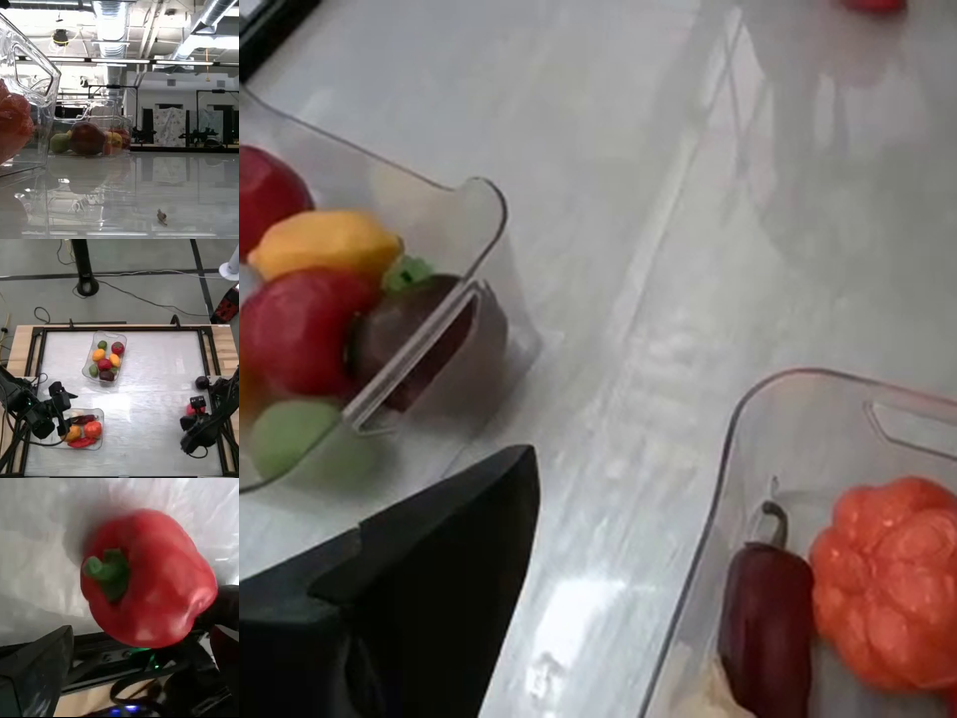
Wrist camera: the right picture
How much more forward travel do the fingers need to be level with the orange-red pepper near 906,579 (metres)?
Roughly 0.094 metres ahead of the tips.

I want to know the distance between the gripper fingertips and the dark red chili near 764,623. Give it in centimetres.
Close to 18.9 centimetres.

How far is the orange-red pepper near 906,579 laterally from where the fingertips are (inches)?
Estimate: 2.6 inches to the right.

